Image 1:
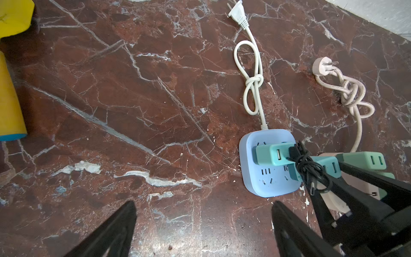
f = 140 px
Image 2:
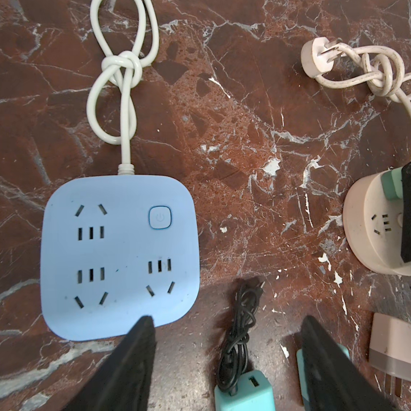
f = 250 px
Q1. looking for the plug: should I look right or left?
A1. right

